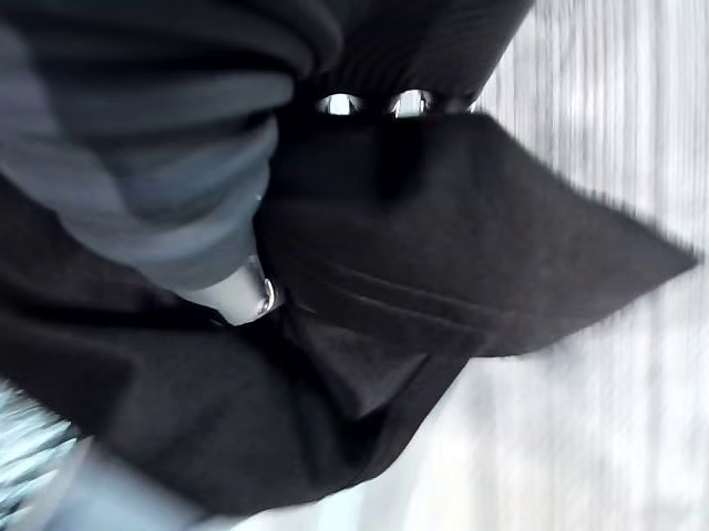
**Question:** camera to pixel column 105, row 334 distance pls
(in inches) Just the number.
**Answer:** 4.0

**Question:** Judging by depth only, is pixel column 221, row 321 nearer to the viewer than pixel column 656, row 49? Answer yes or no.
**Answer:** Yes

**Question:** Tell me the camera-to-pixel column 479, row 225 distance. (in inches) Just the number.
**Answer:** 3.7

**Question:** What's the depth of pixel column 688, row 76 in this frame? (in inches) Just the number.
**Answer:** 10.5

